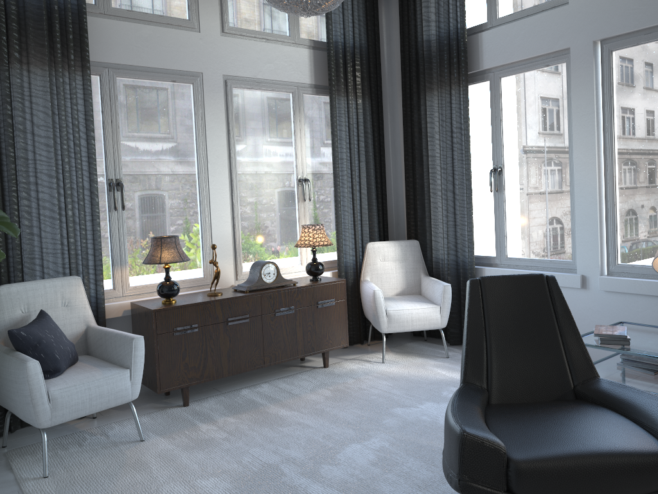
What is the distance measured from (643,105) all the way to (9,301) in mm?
3717

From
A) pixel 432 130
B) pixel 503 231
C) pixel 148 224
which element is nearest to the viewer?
pixel 148 224

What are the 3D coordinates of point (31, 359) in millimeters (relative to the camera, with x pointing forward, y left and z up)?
(2539, 1328, -602)

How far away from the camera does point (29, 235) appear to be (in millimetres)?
3155

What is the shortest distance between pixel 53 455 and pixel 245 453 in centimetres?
95

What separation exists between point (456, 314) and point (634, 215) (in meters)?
1.47

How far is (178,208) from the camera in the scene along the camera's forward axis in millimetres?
3823

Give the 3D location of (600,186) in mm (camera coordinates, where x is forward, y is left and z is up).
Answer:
(3625, -1728, 237)

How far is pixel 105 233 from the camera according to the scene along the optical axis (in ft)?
11.6

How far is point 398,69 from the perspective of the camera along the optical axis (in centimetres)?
491

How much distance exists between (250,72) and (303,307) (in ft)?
5.68

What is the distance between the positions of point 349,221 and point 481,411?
2.60m

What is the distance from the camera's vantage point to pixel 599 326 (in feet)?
9.62

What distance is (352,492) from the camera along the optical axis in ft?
7.43

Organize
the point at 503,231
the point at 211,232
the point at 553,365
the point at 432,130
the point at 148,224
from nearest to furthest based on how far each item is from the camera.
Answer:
the point at 553,365
the point at 148,224
the point at 211,232
the point at 503,231
the point at 432,130

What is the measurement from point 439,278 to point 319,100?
172cm

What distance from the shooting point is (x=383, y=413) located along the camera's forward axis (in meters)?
3.08

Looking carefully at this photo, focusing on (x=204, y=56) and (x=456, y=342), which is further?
(x=456, y=342)

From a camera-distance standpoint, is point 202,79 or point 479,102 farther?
point 479,102

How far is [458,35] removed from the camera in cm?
429

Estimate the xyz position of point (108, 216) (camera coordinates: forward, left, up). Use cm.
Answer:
(353, 137, 5)

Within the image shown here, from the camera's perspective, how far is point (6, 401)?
2.71 meters

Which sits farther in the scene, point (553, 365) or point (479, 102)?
point (479, 102)
